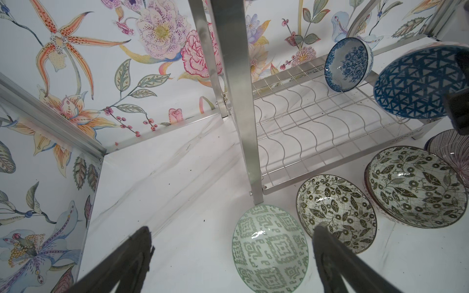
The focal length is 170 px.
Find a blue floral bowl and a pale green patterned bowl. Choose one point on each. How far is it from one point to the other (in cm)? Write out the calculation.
Blue floral bowl: at (349, 61), depth ≈ 43.8 cm
Pale green patterned bowl: at (269, 246), depth ≈ 30.0 cm
Difference in the image plane ≈ 45.0 cm
Depth difference = 43.8 − 30.0 = 13.8 cm
Total distance = √(difference in the image plane² + depth difference²) = √(45.0² + 13.8²) = 47.1 cm
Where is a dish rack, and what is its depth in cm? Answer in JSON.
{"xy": [306, 127], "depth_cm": 43.4}
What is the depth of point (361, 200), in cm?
27.6
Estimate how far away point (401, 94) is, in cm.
27.7
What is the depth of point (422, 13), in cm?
53.4
